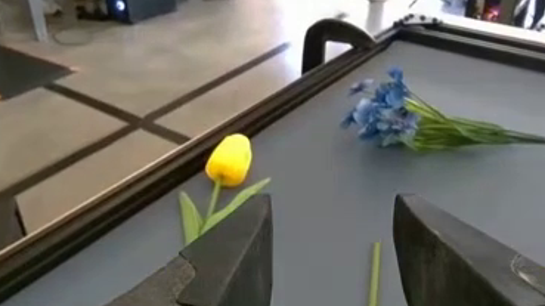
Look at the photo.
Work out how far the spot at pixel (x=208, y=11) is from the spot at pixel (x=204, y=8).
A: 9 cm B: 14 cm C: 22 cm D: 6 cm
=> A
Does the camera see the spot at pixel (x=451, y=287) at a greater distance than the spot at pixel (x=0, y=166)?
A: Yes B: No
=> B
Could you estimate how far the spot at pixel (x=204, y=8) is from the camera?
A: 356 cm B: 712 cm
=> A
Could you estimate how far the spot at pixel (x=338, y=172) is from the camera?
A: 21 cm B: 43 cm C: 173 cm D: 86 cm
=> B
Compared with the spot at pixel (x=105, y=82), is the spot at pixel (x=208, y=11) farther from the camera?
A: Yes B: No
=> A
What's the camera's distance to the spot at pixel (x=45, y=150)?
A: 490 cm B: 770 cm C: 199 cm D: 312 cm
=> C
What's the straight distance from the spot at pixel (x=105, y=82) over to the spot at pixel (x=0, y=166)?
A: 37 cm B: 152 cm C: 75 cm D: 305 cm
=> C
